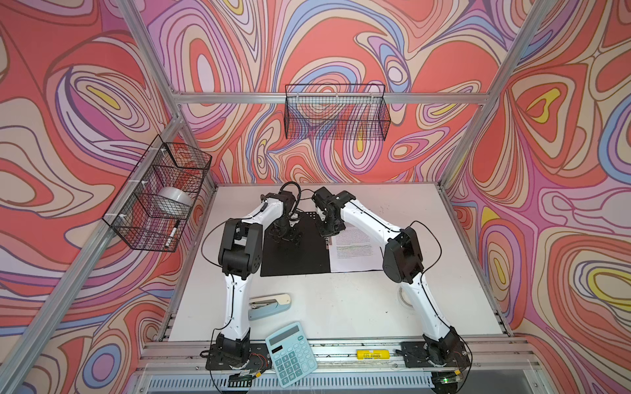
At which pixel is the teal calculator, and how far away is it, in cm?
(292, 358), 72.3 cm
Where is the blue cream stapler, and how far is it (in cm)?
(263, 307), 81.9 cm
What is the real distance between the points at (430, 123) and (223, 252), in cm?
97.0
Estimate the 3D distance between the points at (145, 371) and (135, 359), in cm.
4.6
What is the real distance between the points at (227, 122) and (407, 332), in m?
1.05
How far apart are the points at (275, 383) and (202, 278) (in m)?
0.45
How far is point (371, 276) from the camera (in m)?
0.92
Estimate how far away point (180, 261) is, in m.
0.99
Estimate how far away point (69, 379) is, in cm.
53.1
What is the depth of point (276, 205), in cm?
73.9
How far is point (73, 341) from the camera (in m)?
0.54
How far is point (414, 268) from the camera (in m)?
0.63
